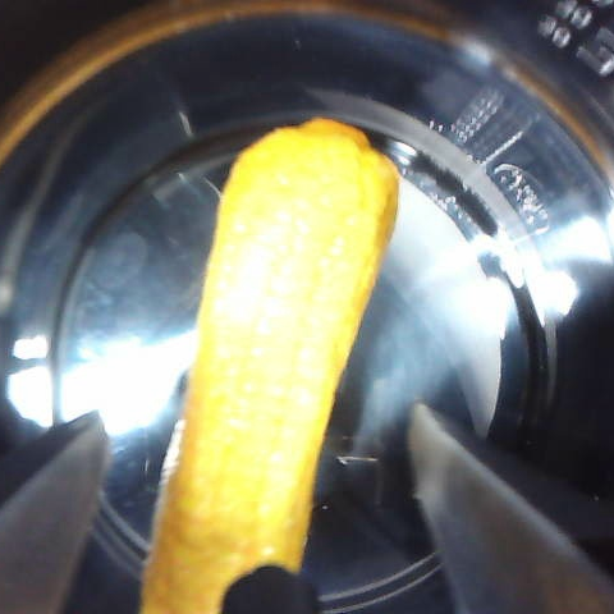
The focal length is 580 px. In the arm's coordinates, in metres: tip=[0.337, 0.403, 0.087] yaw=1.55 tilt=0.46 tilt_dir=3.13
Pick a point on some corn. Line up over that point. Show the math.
Corn: pixel (283, 347)
Going straight down, the gripper lands at: (260, 416)
Offset right in the image ≈ 0.004 m
Offset up in the image ≈ 0.016 m
Image right, in the arm's axes = (cos(yaw), sin(yaw)) = (cos(1.55), sin(1.55)) = (0.021, 1.000)
Image up, in the arm's axes = (-sin(yaw), cos(yaw)) = (-1.000, 0.021)
Move = offset right * image right + offset up * image up = 0.004 * (0.021, 1.000) + 0.016 * (-1.000, 0.021) = (-0.016, 0.004) m
Goal = tip + move = (0.337, 0.403) + (-0.016, 0.004) = (0.321, 0.407) m
Length of the move = sqrt((-0.016)^2 + 0.004^2) = 0.016 m
Lined up before the move (within 0.02 m)? 0.016 < 0.02, so yes
